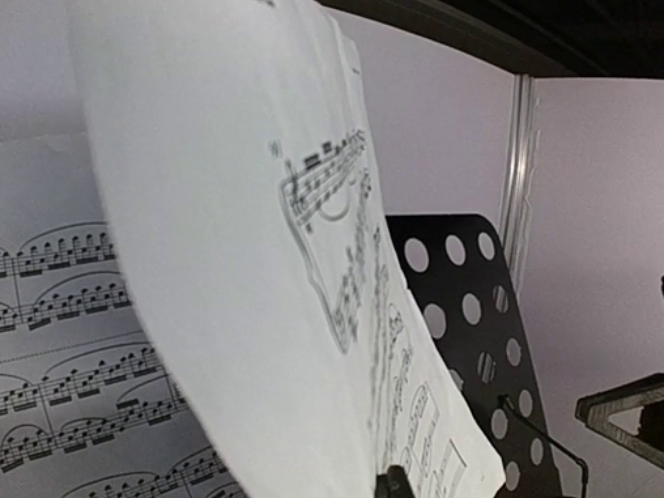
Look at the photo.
> Not the pixel distance, the real one: how far is point (x=3, y=203) from point (x=215, y=153)? In centimeters, please. Number only.
12.4
> How far is point (x=577, y=156) from me, looking through this camera? In centimeters, please. Number only.
72.9
> Quick one: depth of point (x=492, y=381)? In centimeters, please. Number only.
28.3
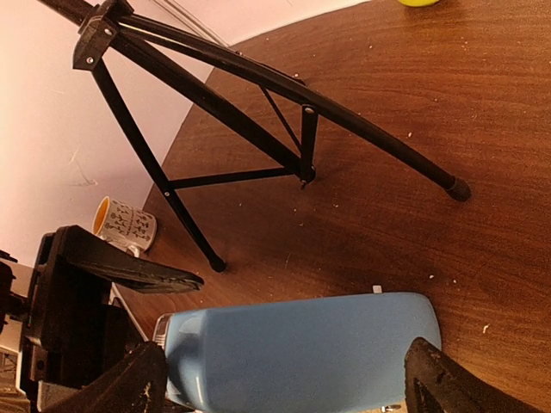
> Not the pixel distance, the real one: how far is point (x=455, y=48) from point (x=51, y=224)? In centimeters, please. Number only.
85.6
> How far is point (x=455, y=48) from me, looking through this camera? In centimeters, please. Number only.
28.0
> Quick one: depth of point (x=51, y=224)? In centimeters, please. Number only.
55.9
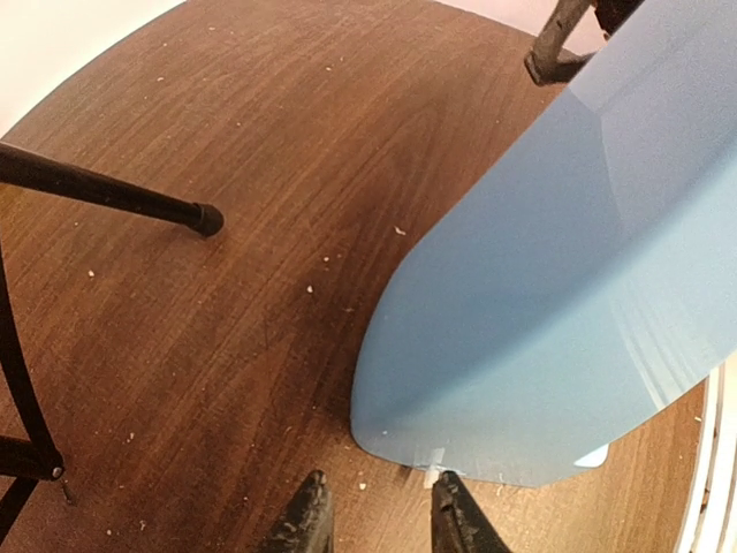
> Not the pixel distance, the real one: how far is point (x=372, y=237) from point (x=449, y=83)? In centimeters, please. Number only.
19.6
> How far is point (x=449, y=83) from me, looking through this camera? In centimeters, please. Number only.
32.3
> Quick one: depth of point (x=325, y=159)? In centimeters, please. Number only.
26.3
